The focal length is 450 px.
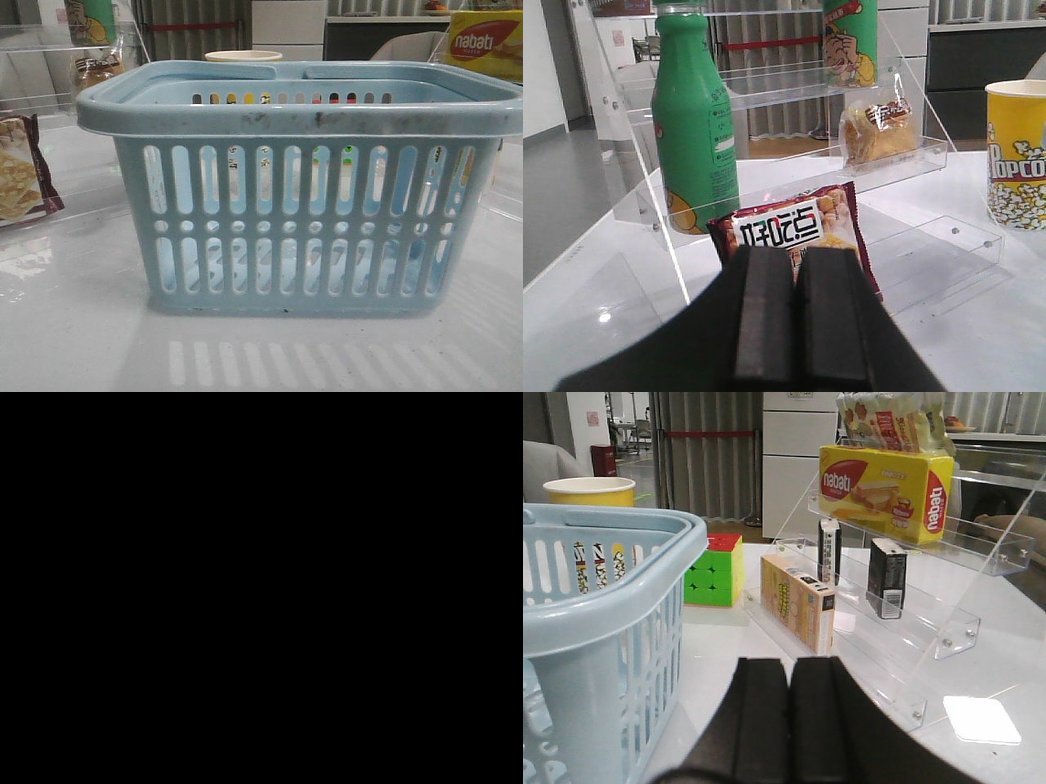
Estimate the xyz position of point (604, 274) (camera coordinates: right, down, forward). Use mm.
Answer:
(-212, 92, 540)

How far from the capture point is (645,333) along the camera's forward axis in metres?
0.430

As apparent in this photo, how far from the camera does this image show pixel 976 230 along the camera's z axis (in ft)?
1.907

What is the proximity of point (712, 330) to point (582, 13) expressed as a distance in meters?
0.475

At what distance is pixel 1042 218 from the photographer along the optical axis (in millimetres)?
557

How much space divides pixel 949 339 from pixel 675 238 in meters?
0.251

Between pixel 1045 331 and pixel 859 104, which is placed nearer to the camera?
pixel 1045 331

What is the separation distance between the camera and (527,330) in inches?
17.65

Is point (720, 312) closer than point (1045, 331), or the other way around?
point (720, 312)

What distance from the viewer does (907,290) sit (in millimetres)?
464

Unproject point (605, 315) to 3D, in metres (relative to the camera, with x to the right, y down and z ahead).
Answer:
(-0.180, 0.119, 0.463)

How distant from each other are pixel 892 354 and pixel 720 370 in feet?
0.095

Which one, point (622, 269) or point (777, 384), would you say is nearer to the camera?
point (777, 384)

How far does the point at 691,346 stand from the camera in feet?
0.244

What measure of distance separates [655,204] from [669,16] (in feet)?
0.476

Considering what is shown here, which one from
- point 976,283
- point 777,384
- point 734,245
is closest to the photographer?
point 777,384

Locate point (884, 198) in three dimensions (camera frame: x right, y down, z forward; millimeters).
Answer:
(157, 4, 704)

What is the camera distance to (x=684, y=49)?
34.7cm

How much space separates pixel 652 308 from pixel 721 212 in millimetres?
156

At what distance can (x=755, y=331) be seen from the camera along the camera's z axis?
82mm

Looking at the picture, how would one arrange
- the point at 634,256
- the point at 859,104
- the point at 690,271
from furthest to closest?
the point at 634,256
the point at 690,271
the point at 859,104

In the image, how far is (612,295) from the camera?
499 mm

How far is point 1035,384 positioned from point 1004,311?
3.53 inches
